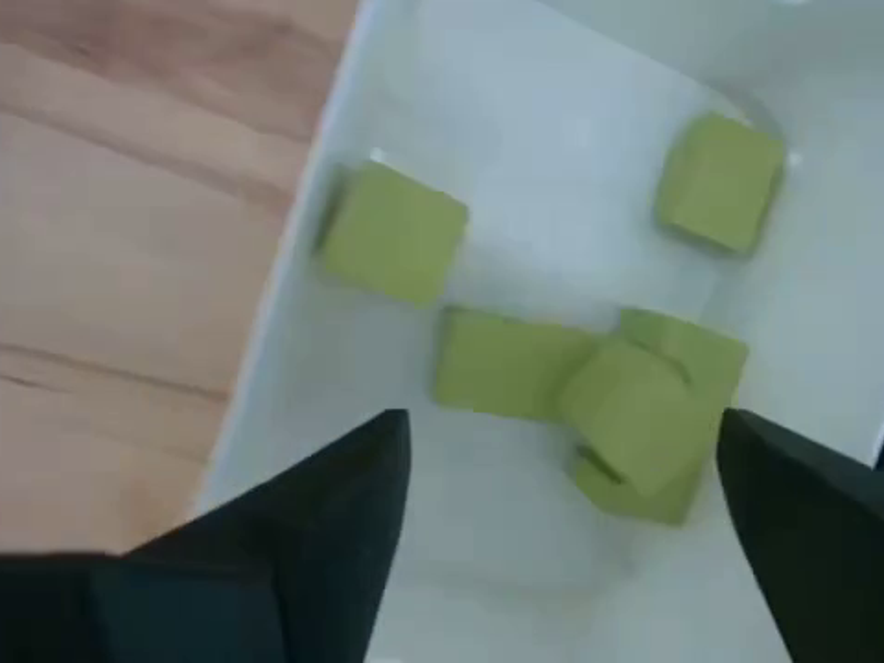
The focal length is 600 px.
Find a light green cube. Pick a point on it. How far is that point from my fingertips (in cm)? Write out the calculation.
Where the fingertips would meet: pixel (568, 438), depth ~ 10.9 cm
Light green cube: pixel (398, 223), depth ~ 16.2 cm
Forward = object depth - fingertip depth = 16.2 - 10.9 = 5.3 cm
Right of the fingertips ~ -4.1 cm
Down from the fingertips ~ -4.9 cm
Total distance = sqrt(forward**2 + right**2 + down**2) = sqrt(5.3**2 + (-4.1)**2 + (-4.9)**2) = 8.3 cm
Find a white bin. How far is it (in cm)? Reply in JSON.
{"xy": [525, 100], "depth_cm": 18.5}
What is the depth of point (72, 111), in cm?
15.9
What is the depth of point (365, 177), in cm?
15.7
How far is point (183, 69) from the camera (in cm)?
16.4
